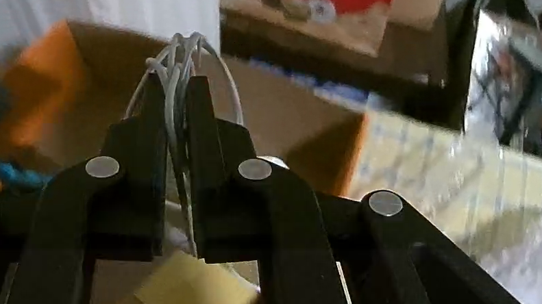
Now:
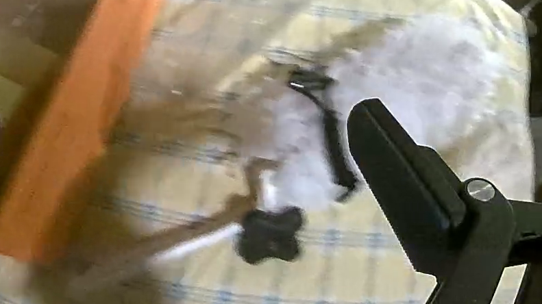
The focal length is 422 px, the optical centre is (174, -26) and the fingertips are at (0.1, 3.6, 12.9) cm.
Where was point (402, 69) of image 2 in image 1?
[537, 271]
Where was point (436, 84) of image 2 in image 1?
out of view
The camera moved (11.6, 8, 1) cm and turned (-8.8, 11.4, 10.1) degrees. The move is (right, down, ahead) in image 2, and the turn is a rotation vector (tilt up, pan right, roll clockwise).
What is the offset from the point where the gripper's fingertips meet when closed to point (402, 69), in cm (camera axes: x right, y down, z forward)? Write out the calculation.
Match in image 1: (537, 271)
Lens distortion: too large to triangulate
Depth by eye ≈ 22.4 cm
Right of the camera ≈ 13.8 cm
Down from the camera ≈ 5.7 cm
Offset = (right, down, depth) − fingertips = (13.8, 5.7, 22.4) − (0.1, 3.6, 12.9) = (13.7, 2.1, 9.5) cm
Between the fingers? no
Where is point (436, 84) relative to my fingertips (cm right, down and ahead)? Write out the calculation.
Match in image 1: out of view, so can't triangulate
Depth by eye ≈ 21.8 cm
Right of the camera ≈ 16.2 cm
Down from the camera ≈ 6.8 cm
Offset = (right, down, depth) − fingertips = (16.2, 6.8, 21.8) − (0.1, 3.6, 12.9) = (16.1, 3.2, 8.9) cm
Between the fingers? no
